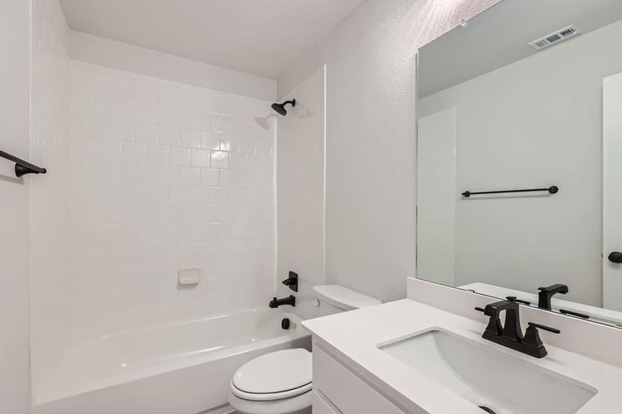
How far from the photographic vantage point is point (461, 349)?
0.86m

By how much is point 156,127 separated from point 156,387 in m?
1.73

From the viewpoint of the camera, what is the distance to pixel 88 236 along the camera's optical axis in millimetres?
1880

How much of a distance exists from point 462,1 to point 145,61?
2084 millimetres

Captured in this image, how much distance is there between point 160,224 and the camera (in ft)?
6.94

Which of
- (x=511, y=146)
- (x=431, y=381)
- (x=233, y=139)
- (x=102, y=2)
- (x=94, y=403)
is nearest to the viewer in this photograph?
(x=431, y=381)

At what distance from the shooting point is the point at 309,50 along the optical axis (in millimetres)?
2089

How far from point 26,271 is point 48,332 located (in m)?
0.50

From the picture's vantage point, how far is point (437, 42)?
3.89ft

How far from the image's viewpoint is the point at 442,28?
1189 mm

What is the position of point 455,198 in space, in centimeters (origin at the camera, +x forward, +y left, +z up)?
(110, -57, 3)

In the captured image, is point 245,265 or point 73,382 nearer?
point 73,382

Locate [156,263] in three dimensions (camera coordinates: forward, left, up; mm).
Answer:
(2091, 1168, -428)

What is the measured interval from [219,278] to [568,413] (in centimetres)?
216

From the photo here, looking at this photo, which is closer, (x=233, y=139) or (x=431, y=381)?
(x=431, y=381)

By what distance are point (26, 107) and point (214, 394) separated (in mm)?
1676

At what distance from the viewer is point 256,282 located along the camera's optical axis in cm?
246

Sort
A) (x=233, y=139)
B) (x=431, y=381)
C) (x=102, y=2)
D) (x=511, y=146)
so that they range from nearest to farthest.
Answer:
(x=431, y=381), (x=511, y=146), (x=102, y=2), (x=233, y=139)

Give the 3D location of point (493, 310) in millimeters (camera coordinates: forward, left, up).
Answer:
(806, -526, -301)

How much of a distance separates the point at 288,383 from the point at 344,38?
194 centimetres

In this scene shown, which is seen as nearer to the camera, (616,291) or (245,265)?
(616,291)

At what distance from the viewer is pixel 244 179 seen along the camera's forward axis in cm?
244

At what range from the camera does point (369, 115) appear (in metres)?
1.53
